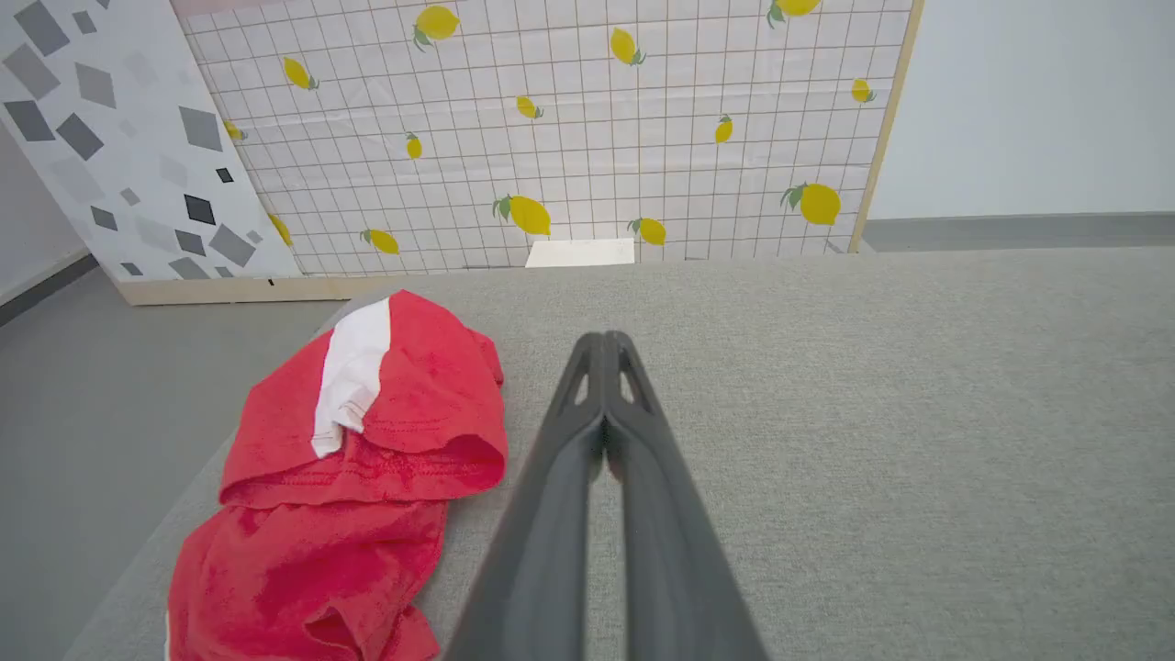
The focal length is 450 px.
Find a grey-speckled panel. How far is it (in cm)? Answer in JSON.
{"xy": [100, 138], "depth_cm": 91.7}
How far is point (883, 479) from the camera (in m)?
0.243
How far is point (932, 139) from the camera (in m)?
0.985
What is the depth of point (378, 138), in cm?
89.8
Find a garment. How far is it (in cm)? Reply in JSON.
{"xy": [357, 458], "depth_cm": 22.6}
